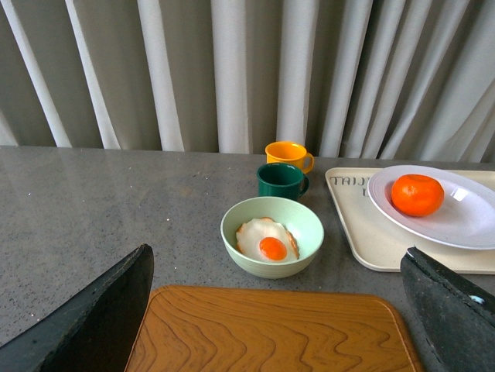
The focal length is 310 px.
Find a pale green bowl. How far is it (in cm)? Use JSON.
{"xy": [298, 218], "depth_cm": 43.9}
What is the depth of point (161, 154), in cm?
69.7
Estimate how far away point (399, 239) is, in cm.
46.0
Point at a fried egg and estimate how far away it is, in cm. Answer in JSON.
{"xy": [264, 240], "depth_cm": 41.5}
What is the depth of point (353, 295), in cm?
36.2
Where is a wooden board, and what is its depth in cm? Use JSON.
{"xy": [196, 328], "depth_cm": 32.1}
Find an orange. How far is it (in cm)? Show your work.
Pixel: (418, 194)
Edges: (418, 174), (418, 216)
Apparent span = 216 - 174 = 42 px
True span ≈ 6.7 cm
Depth = focal length × true span / apparent span = 310 × 6.7 / 42 = 49.5 cm
